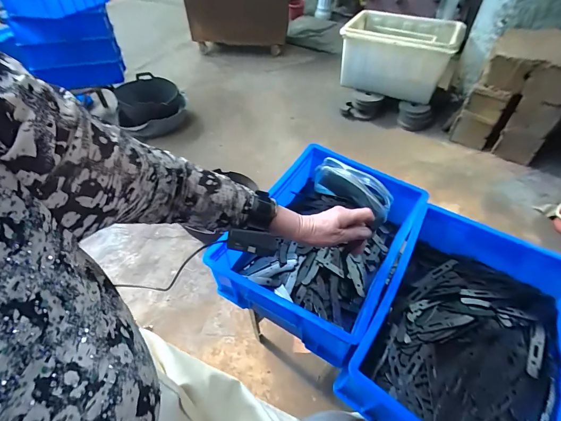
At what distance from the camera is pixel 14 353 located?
154 millimetres

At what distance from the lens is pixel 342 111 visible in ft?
7.266

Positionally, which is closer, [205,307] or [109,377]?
[109,377]

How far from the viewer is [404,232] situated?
626mm

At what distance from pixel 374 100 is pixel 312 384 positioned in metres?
1.817

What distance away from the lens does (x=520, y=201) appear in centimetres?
161.5

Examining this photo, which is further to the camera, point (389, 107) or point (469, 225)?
point (389, 107)

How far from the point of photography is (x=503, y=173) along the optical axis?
170.0 centimetres

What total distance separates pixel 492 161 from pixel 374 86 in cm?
100.0

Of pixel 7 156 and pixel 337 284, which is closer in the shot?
pixel 7 156

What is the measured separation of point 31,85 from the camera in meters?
0.185

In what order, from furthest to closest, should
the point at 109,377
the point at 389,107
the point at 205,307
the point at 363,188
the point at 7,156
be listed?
1. the point at 389,107
2. the point at 205,307
3. the point at 363,188
4. the point at 109,377
5. the point at 7,156

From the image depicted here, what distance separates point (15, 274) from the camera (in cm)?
16.1

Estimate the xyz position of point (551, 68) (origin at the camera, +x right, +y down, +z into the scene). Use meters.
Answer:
(1.397, -0.731, 1.555)

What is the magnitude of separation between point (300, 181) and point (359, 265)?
0.270m

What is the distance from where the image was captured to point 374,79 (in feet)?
7.399

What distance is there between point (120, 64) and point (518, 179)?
103.51 inches

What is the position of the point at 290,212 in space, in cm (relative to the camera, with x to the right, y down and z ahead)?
(1.6, 0.4, 48.4)

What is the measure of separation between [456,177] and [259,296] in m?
1.607

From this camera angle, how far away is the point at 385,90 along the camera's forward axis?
226.6 centimetres

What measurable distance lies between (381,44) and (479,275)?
183.2 centimetres

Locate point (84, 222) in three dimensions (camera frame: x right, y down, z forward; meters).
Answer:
(-0.143, 0.009, 0.220)

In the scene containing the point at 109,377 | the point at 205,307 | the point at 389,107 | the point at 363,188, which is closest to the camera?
the point at 109,377
